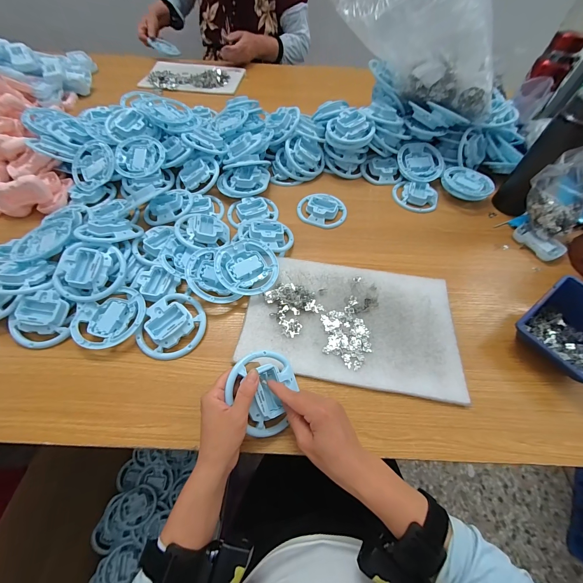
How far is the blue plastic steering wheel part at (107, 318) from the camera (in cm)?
43.3
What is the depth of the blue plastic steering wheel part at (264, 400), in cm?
35.7
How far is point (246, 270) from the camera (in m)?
0.457
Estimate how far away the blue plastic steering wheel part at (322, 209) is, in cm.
58.5
